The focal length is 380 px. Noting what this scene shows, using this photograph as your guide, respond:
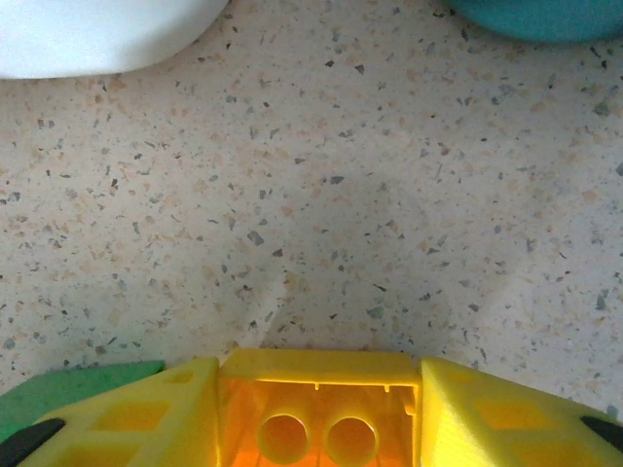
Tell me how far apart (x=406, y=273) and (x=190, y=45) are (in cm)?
8.9

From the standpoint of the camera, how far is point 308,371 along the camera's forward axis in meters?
0.089

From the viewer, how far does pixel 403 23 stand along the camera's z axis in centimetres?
10.3

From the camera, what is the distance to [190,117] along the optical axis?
0.356 feet

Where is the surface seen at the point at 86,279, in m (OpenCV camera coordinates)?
(-0.068, 0.013, 0.113)

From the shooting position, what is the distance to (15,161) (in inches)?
4.42

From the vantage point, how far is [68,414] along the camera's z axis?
2.54 inches

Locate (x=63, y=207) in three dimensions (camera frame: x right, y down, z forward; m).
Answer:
(-0.074, -0.009, 0.112)

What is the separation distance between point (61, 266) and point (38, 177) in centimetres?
2.7

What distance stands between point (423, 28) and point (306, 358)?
0.094m

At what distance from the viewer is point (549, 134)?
0.103 m

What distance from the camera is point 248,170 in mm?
108

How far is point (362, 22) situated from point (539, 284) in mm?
88

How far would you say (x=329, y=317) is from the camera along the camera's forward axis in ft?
0.359

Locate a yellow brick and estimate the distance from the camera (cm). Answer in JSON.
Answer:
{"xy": [319, 370], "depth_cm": 9.0}
